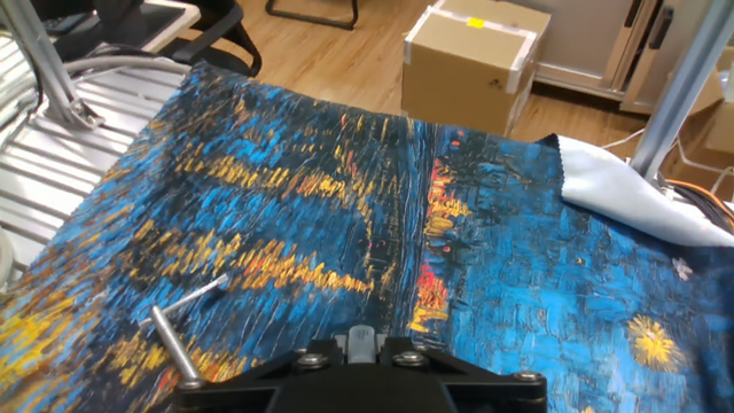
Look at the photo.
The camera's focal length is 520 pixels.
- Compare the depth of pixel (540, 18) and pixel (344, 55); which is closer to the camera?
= pixel (540, 18)
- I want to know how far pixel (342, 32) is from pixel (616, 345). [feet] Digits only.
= 7.9
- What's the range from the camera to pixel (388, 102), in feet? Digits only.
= 7.5
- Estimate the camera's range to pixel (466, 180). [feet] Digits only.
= 2.3
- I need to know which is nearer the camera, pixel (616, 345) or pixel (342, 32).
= pixel (616, 345)
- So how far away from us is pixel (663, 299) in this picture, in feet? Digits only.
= 1.9
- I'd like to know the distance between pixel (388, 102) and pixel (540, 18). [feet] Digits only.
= 2.3
